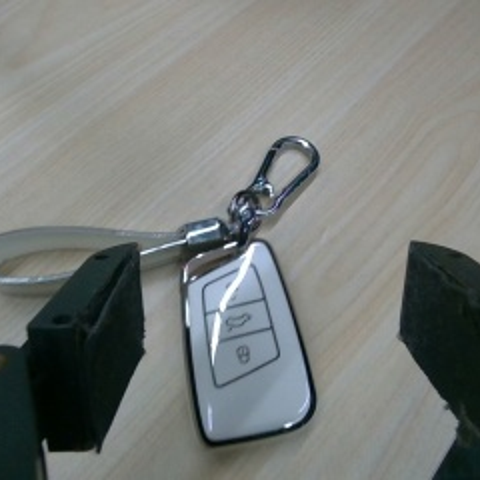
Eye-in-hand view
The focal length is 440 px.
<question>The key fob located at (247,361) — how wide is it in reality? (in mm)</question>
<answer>37 mm</answer>
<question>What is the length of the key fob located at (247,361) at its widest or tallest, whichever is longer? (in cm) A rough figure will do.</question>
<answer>6 cm</answer>
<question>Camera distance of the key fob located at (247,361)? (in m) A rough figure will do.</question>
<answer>0.14 m</answer>
